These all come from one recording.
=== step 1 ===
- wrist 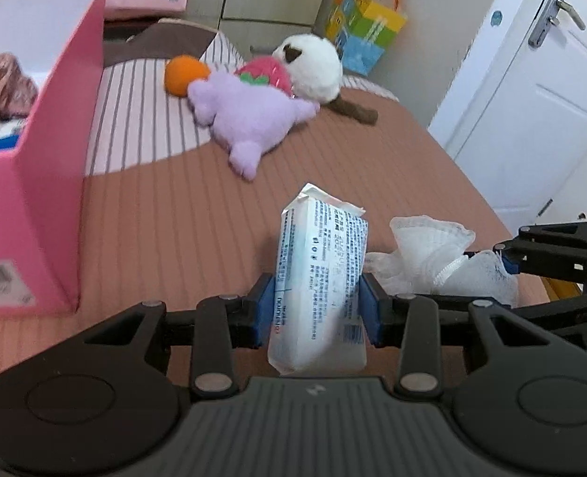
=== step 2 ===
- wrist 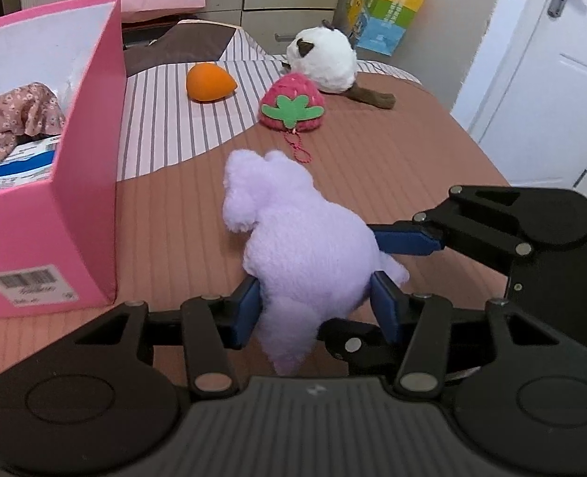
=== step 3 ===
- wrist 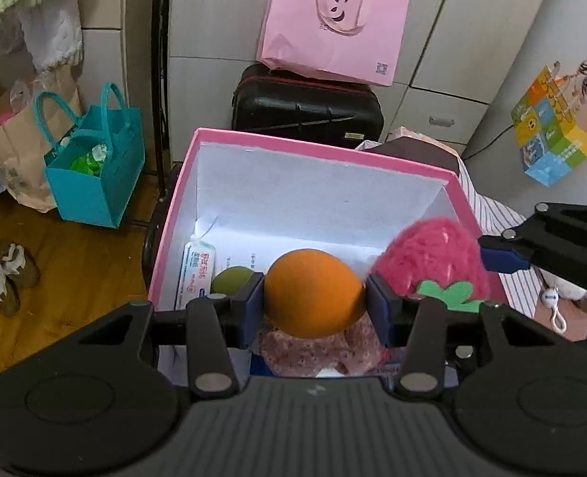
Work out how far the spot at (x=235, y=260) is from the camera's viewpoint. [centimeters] ~29.1 centimetres
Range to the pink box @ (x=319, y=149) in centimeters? ~23.7 centimetres
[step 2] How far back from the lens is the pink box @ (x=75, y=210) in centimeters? ~14.3 centimetres
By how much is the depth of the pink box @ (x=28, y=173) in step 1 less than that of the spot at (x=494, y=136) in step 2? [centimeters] 70.9 centimetres
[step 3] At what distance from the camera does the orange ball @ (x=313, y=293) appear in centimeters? ~12.4 centimetres
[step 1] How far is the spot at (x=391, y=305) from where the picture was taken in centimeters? ~11.7 centimetres
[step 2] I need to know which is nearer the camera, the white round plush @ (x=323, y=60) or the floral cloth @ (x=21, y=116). the floral cloth
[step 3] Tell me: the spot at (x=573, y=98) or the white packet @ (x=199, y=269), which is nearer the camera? the white packet @ (x=199, y=269)
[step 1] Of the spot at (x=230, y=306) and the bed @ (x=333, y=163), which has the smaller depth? the spot at (x=230, y=306)
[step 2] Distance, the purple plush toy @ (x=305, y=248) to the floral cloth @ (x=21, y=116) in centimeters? ~25.7 centimetres
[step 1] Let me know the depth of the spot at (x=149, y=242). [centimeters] ~20.5 centimetres
